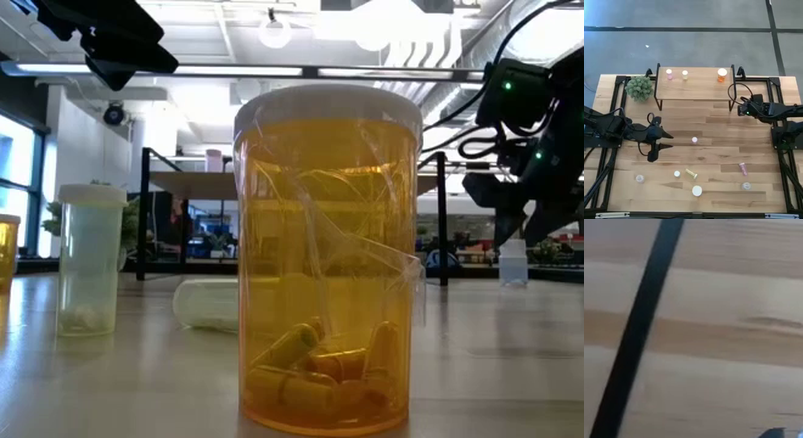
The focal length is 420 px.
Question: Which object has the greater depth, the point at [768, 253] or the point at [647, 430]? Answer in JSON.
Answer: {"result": "point at [768, 253]"}

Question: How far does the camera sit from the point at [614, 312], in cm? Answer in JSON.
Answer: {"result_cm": 22.0}

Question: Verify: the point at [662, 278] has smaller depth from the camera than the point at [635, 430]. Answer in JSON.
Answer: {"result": false}

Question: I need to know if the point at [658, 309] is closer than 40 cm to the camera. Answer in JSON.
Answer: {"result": true}

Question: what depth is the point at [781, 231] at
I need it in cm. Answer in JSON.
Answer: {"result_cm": 21.8}

